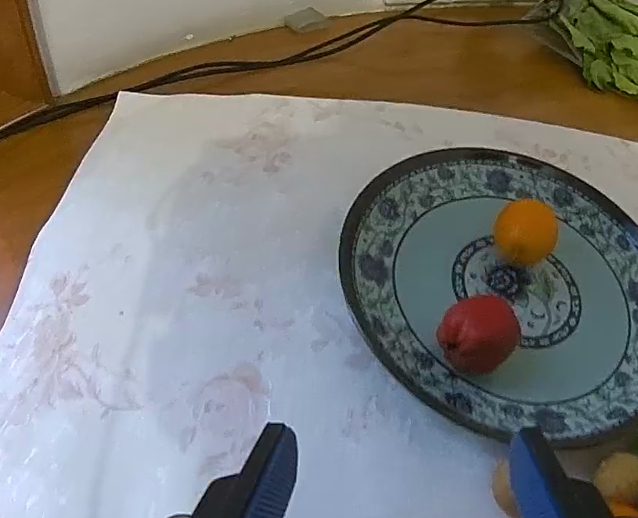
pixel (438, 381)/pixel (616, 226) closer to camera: pixel (438, 381)
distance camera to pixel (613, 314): 20.6 cm
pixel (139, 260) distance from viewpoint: 23.0 cm
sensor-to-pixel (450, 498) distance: 15.8 cm
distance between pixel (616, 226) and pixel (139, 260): 25.7 cm
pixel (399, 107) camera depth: 33.1 cm
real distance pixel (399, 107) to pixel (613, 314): 20.5 cm
